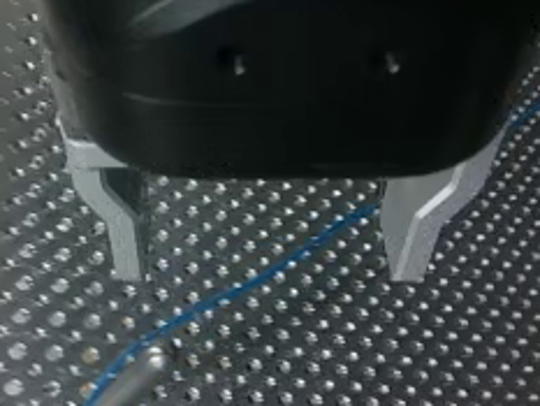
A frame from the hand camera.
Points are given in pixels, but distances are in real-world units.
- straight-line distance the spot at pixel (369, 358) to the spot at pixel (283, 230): 10.1cm
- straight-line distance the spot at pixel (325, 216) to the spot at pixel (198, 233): 9.8cm
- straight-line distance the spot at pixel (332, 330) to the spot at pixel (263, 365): 5.7cm
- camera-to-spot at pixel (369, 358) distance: 46.4cm
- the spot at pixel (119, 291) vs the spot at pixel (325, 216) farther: the spot at pixel (325, 216)
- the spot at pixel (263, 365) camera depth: 43.0cm
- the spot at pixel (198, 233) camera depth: 45.3cm
